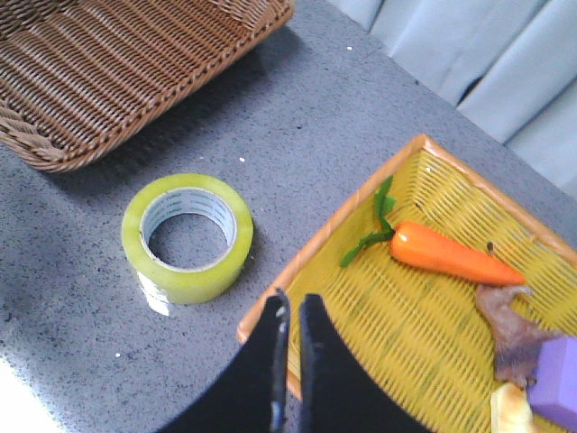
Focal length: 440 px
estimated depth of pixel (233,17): 55.7cm
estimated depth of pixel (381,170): 42.5cm
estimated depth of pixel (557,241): 42.8cm
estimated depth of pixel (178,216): 43.5cm
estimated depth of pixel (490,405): 40.4cm
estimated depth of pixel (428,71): 56.8cm
